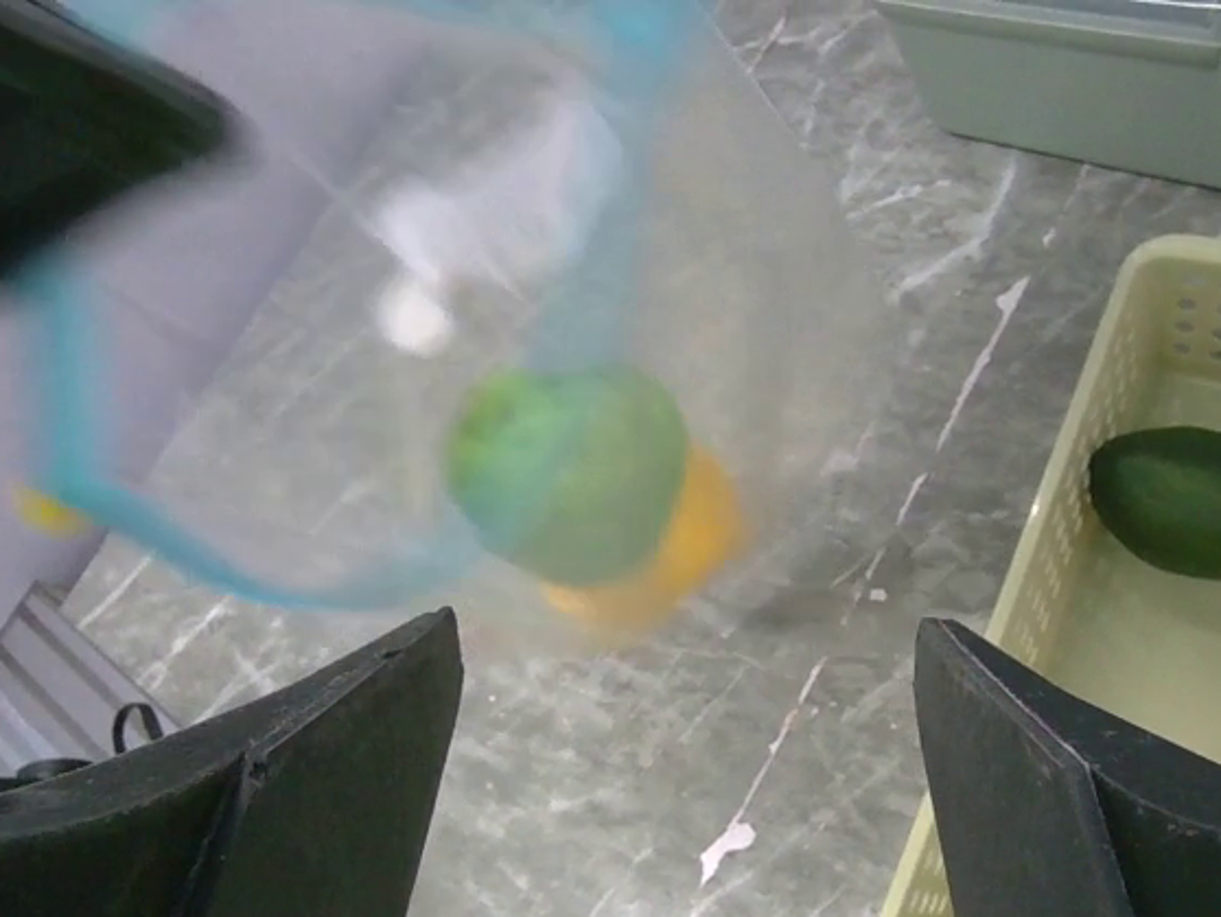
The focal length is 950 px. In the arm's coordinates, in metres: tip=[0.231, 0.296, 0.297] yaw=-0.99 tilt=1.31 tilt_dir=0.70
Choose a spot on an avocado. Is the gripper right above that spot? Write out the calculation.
Avocado: at (1213, 504)
Where the gripper would land: (979, 824)
Gap right in the picture: about 0.104 m
Gap up in the picture: about 0.103 m
Picture right, in the arm's axes = (cos(yaw), sin(yaw)) = (cos(-0.99), sin(-0.99)) = (0.549, -0.836)
Picture up, in the arm's axes = (-sin(yaw), cos(yaw)) = (0.836, 0.549)
Move = gap right * picture right + gap up * picture up = 0.104 * (0.549, -0.836) + 0.103 * (0.836, 0.549) = (0.143, -0.030) m
Goal = tip + move = (0.231, 0.296) + (0.143, -0.030) = (0.374, 0.266) m
Distance to move = sqrt(0.143^2 + (-0.030)^2) = 0.146 m
Lined up (within 0.02 m)? 0.146 >= 0.02, so no
